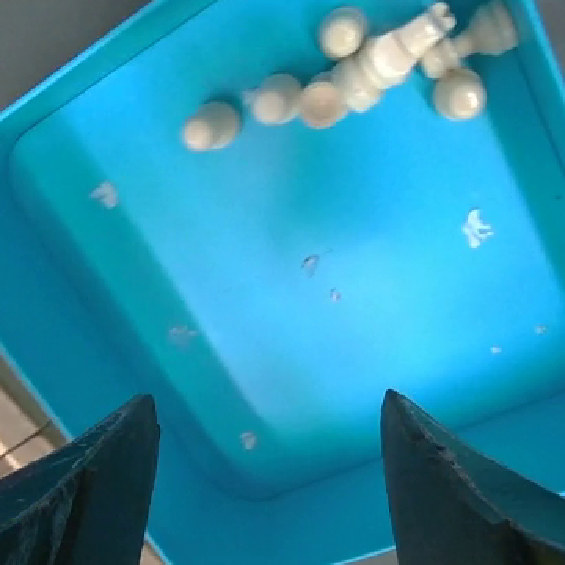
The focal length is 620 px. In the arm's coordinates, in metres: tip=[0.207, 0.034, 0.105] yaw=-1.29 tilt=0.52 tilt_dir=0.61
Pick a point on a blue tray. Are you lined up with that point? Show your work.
Blue tray: pixel (291, 273)
Where the gripper would land: (318, 285)
Offset right in the picture ≈ -0.011 m
Offset up in the picture ≈ 0.003 m
Picture right, in the arm's axes = (cos(yaw), sin(yaw)) = (cos(-1.29), sin(-1.29)) = (0.277, -0.961)
Picture up, in the arm's axes = (-sin(yaw), cos(yaw)) = (0.961, 0.277)
Move = offset right × picture right + offset up × picture up = -0.011 × (0.277, -0.961) + 0.003 × (0.961, 0.277) = (0.000, 0.011) m
New position = tip + move = (0.207, 0.034) + (0.000, 0.011) = (0.207, 0.045) m
Distance to move = √(0.000² + 0.011²) = 0.011 m
Lined up (within 0.02 m)? 0.011 < 0.02, so yes
